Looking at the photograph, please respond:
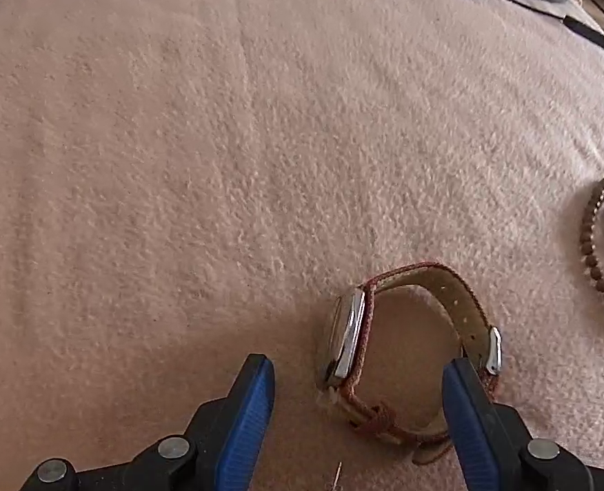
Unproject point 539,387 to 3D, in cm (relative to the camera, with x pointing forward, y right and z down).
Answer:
(13.5, 8.8, 5.4)

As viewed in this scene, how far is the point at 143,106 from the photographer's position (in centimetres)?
16.7

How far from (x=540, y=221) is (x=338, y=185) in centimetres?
9.7

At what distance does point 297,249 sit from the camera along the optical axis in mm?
147

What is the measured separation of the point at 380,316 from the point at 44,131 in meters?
0.16

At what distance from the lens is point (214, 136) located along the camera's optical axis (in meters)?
0.17

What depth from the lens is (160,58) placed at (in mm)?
184

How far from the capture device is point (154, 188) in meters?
0.15

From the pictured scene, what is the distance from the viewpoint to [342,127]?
7.05 inches

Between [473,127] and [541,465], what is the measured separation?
0.17 meters

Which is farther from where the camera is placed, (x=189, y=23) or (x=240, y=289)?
(x=189, y=23)

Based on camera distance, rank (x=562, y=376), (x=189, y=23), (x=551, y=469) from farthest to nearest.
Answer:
1. (x=189, y=23)
2. (x=562, y=376)
3. (x=551, y=469)

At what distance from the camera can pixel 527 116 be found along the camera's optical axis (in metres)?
0.21

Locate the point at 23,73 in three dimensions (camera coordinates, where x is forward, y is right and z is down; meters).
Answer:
(0.168, -0.144, -0.086)

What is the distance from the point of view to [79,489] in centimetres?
6.8

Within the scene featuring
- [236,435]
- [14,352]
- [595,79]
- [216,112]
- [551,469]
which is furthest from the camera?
[595,79]

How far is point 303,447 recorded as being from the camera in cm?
11.6

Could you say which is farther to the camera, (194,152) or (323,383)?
(194,152)

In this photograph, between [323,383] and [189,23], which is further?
[189,23]

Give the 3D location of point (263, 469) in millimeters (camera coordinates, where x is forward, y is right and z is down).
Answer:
(111, -13, 64)

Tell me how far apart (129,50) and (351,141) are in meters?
0.12

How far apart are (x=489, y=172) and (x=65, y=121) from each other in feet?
0.63

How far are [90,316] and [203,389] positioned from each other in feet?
0.14
